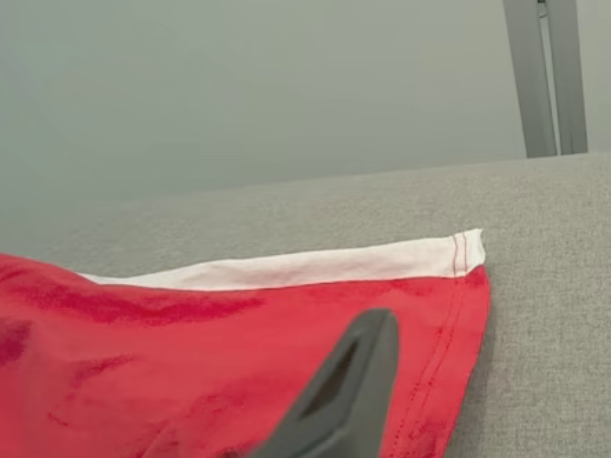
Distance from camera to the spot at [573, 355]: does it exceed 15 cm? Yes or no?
Yes
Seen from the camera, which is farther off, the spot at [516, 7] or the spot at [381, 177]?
The spot at [516, 7]
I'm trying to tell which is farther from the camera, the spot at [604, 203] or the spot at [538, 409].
The spot at [604, 203]
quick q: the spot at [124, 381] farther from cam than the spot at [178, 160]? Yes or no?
No
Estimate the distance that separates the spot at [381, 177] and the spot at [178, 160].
49.4 cm
